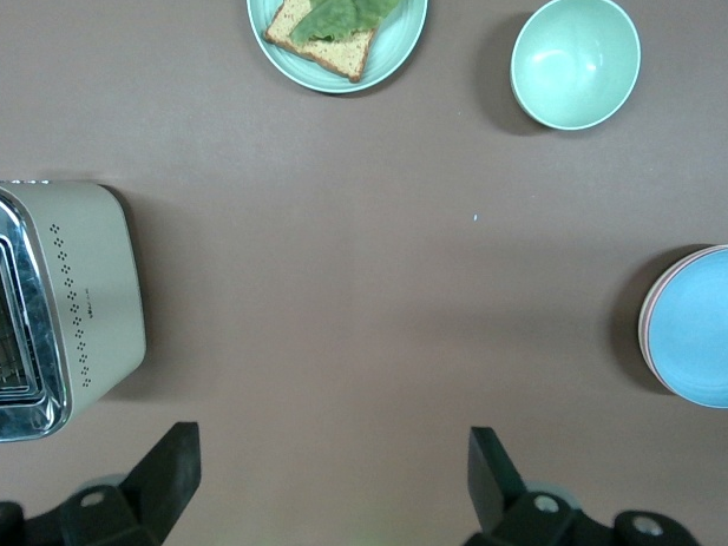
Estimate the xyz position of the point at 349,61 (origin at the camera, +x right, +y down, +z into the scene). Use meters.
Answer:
(-0.016, -0.235, 0.511)

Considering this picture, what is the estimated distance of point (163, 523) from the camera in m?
0.12

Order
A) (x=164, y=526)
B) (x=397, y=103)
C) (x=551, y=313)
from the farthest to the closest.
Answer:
(x=551, y=313)
(x=397, y=103)
(x=164, y=526)

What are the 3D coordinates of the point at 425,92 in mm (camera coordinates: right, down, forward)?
(72, -212, 539)

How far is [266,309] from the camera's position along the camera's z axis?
23.32 inches

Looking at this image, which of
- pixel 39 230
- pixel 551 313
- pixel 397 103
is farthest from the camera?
pixel 551 313

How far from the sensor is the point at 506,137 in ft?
1.79

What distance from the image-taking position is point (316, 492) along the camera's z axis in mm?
641

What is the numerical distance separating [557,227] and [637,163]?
119 millimetres

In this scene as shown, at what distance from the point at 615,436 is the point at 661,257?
0.816 feet

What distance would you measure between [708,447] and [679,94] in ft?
1.52

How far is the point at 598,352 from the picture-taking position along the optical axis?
59.3cm

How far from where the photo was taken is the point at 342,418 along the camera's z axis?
0.62 metres

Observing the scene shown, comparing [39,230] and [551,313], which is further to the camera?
[551,313]

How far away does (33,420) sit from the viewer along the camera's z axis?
45.1 centimetres

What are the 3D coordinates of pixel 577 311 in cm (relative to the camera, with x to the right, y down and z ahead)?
(27.4, 5.0, 58.4)

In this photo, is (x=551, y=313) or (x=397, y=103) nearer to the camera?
(x=397, y=103)

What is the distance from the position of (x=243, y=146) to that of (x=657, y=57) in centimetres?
49.5

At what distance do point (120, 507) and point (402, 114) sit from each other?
1.685 feet

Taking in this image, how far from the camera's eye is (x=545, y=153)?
549 millimetres

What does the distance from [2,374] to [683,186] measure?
779 mm

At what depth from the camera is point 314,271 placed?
22.87 inches

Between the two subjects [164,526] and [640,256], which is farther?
[640,256]
